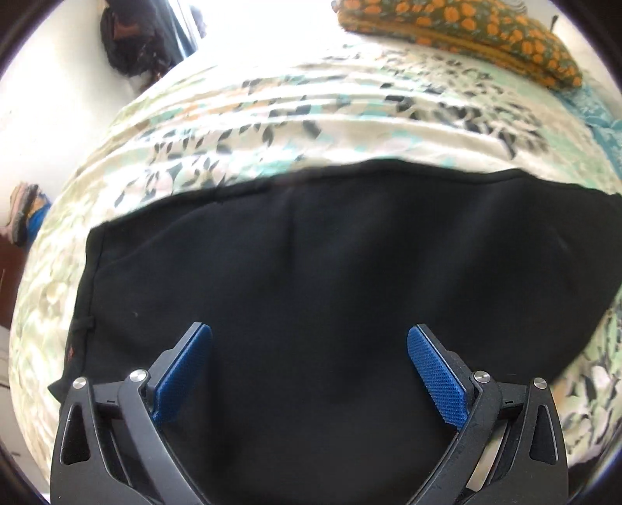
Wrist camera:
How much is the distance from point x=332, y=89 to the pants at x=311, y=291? 285 millimeters.
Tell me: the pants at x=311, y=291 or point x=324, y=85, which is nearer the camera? The pants at x=311, y=291.
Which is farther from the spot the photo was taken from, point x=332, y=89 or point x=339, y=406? Point x=332, y=89.
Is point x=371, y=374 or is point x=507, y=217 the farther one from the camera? Point x=507, y=217.
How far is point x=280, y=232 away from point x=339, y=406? 108 millimeters.
